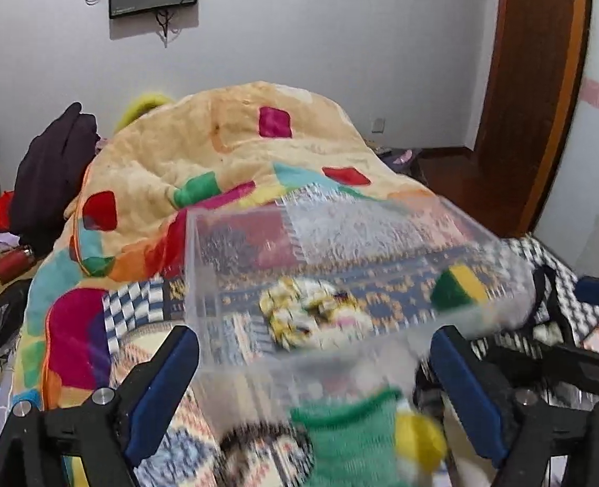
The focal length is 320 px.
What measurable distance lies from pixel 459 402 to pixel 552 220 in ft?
4.782

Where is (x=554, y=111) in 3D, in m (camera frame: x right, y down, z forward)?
(1.494, -0.787, 1.347)

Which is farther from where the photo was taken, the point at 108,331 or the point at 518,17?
the point at 518,17

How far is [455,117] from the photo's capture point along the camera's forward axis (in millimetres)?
1997

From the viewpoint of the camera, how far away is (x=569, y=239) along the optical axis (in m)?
1.008

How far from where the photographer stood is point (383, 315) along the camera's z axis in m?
0.271

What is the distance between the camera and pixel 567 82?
794 millimetres

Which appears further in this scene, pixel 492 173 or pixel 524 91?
pixel 492 173

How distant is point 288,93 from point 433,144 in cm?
163.4

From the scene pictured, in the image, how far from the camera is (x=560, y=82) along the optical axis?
1.236 meters

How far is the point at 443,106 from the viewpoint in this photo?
1.905 meters

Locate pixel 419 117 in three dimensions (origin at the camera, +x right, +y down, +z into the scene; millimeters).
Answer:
(780, -830, 1898)

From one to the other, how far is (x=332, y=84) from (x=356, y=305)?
160.8 centimetres

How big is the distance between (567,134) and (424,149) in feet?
3.931

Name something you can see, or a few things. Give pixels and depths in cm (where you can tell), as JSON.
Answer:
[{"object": "clear plastic bin", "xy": [263, 271]}, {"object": "yellow-and-green sponge", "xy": [460, 287], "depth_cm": 24.7}, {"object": "floral scrunchie", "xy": [310, 313], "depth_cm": 24.3}]

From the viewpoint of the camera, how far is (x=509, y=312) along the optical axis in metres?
0.190

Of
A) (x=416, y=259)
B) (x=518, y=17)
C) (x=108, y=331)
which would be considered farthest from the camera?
(x=518, y=17)

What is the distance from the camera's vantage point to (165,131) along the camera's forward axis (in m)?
0.683
